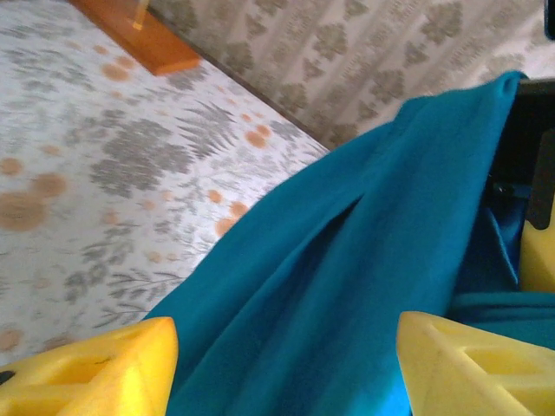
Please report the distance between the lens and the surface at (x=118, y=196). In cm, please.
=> 37.7
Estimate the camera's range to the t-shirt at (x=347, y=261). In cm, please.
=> 12.0
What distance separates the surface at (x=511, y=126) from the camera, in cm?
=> 13.6
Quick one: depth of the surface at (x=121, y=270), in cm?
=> 32.8
